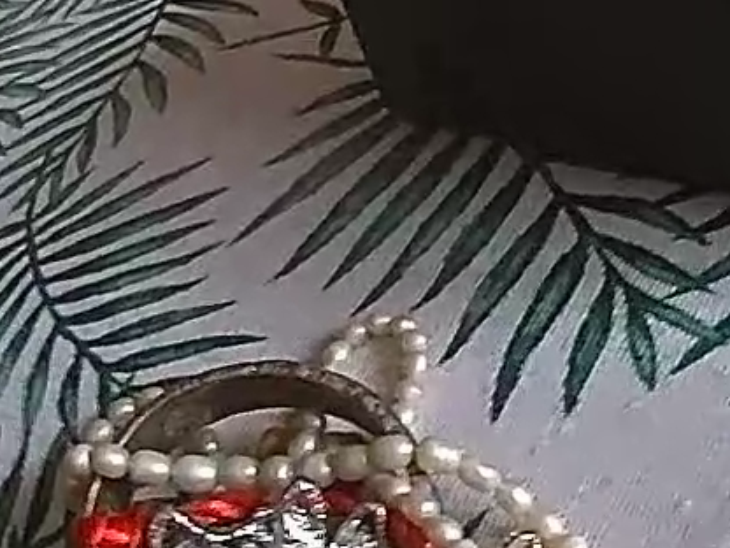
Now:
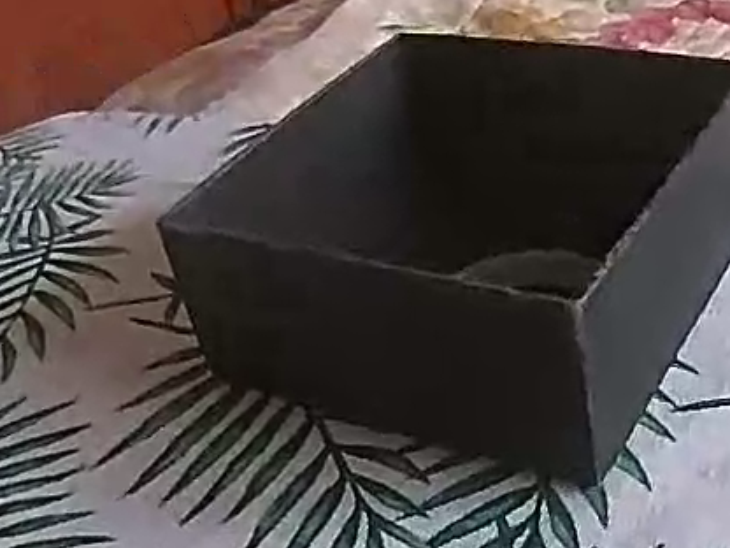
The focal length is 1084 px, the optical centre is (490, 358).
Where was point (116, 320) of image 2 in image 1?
[258, 59]
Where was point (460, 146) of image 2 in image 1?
out of view
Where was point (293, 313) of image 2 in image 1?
[508, 12]
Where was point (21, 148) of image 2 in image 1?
out of view
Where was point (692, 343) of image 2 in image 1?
out of view
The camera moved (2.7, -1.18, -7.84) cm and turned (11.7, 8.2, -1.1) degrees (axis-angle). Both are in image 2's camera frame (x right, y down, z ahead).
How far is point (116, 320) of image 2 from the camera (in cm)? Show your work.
In image 1: (258, 59)
Lens distortion: too large to triangulate
Depth ≈ 35.7 cm
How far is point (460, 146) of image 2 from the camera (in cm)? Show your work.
In image 1: out of view, so can't triangulate
Depth ≈ 36.4 cm
